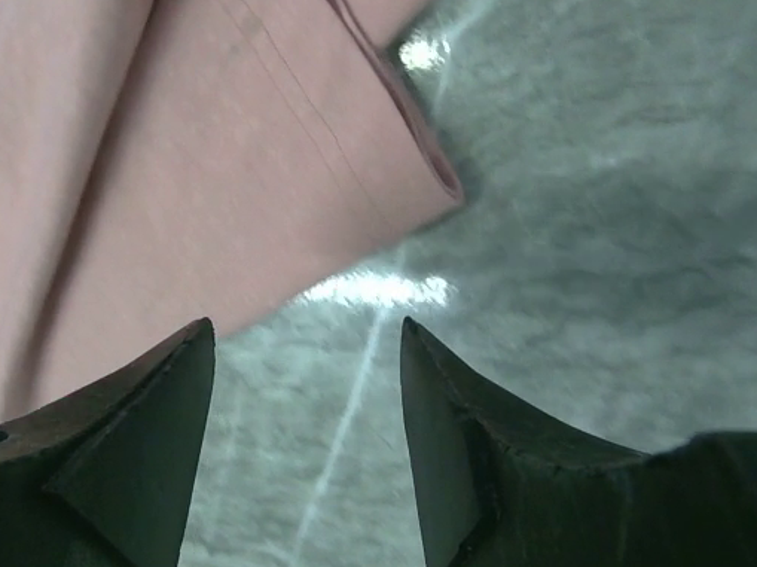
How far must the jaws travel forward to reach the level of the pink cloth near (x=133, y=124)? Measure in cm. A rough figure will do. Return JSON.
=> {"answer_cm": 9}
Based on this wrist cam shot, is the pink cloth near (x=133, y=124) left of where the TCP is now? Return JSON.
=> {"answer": true}
